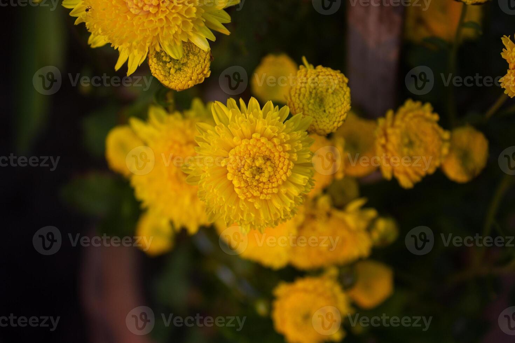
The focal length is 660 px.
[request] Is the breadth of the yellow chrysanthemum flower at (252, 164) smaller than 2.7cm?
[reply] no
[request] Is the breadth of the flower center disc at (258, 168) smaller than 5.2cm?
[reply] yes
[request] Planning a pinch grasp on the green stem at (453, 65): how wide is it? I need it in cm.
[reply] Just about 0.3cm.
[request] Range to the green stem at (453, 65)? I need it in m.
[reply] Its depth is about 0.261m.
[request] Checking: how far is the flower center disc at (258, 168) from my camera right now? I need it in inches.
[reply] It's 9.1in away.
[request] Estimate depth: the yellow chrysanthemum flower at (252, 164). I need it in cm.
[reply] I'd say 23.1cm.
